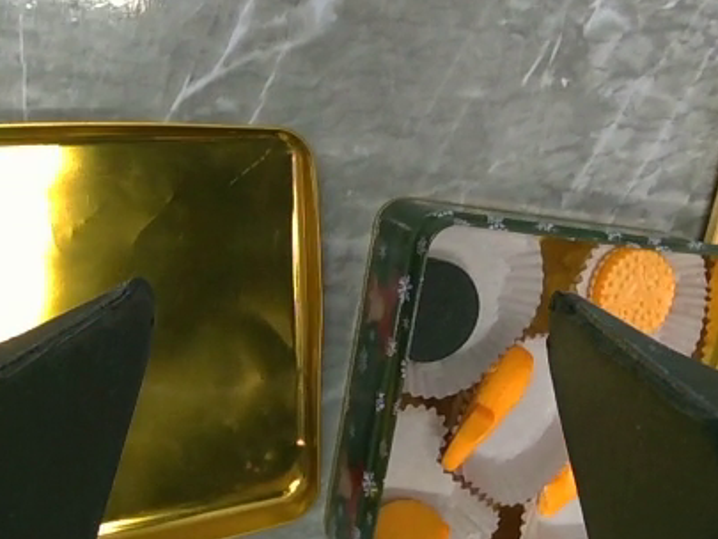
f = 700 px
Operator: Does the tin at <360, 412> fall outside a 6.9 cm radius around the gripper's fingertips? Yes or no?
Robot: Yes.
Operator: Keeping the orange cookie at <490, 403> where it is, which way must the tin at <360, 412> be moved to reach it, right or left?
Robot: Right.
